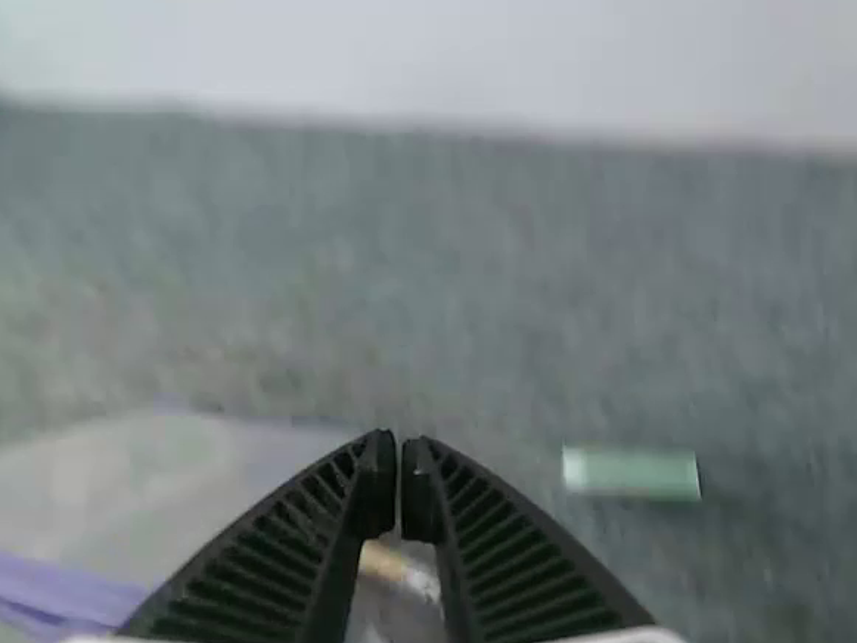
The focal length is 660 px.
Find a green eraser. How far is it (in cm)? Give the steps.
Pixel: (664, 475)
Endpoints: (562, 471), (697, 475)
Span in the image = sqrt((697 - 562)**2 + (475 - 471)**2) = 135 px
Actual span ~ 6.1 cm
Depth = focal length * actual span / span in the image = 660 * 6.1 / 135 = 29.8 cm
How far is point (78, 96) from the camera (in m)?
0.526
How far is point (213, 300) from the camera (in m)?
0.393
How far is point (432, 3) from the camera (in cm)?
41.5
